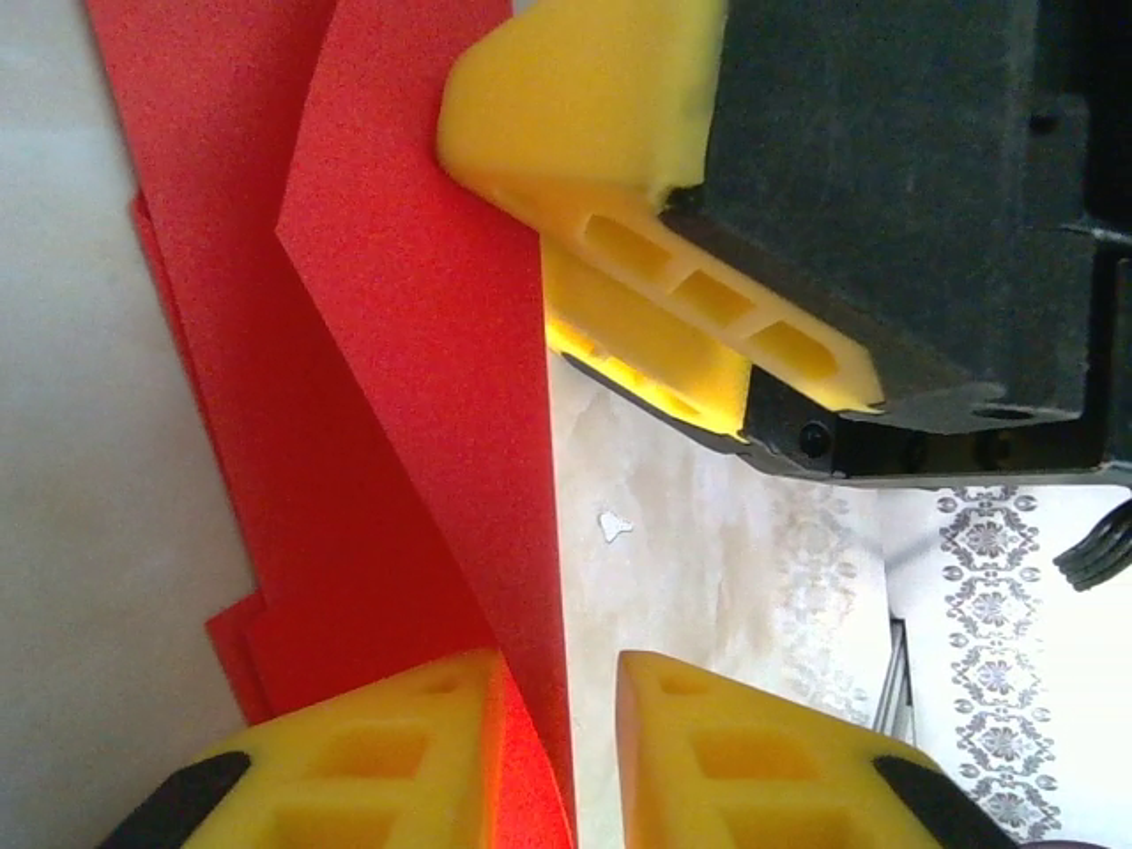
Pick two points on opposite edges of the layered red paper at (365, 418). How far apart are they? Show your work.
Physical size: about 3.9 cm
Opposite edges: (213, 436), (545, 397)
Size in the image = sqrt((545 - 213)^2 + (436 - 397)^2) = 334 px
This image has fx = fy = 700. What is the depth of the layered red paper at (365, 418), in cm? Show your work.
Depth = focal length * physical size / size in the image = 700 * 3.9 / 334 = 8.2 cm
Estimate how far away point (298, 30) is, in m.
0.086
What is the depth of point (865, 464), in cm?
11.7
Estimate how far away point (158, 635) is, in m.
0.071
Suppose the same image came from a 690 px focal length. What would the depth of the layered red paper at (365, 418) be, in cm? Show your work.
Depth = focal length * physical size / size in the image = 690 * 3.9 / 334 = 8.1 cm
